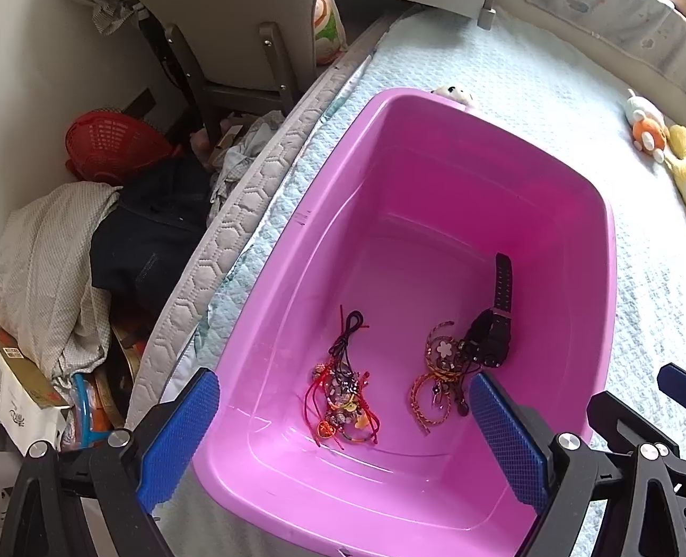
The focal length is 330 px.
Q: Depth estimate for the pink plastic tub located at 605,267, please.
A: Somewhere near 20.6 cm.
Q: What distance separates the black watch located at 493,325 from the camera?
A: The black watch located at 493,325 sits about 30.8 cm away.
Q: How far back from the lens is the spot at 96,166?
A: 63.4 cm.
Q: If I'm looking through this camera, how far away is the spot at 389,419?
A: I'd estimate 33.4 cm.
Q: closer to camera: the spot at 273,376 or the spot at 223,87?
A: Pretty sure it's the spot at 273,376.
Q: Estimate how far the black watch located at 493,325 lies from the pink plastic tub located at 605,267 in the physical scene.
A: ~13.3 cm
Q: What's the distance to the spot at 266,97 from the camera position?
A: 65.9 cm or so.
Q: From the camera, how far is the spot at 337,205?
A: 25.0 cm.
